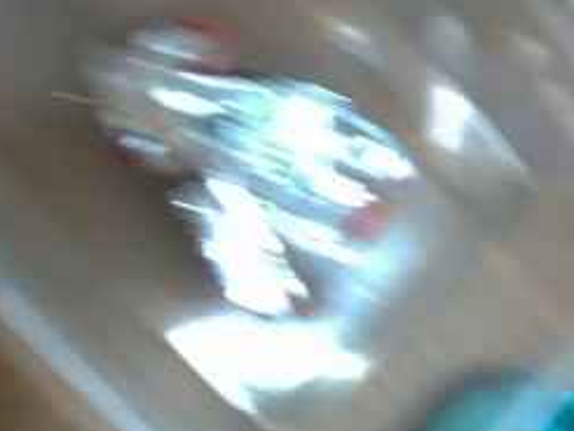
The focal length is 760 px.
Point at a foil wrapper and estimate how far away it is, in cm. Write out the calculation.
Pixel: (287, 169)
Opposite edges: (165, 24), (356, 276)
Size in pixels = √((356 - 165)² + (276 - 24)²) = 316 px
Real size ≈ 12.7 cm
Distance = focal length × real size / size in pixels = 760 × 12.7 / 316 = 30.5 cm
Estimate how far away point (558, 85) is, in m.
0.340
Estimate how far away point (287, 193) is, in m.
0.291
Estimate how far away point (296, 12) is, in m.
0.311
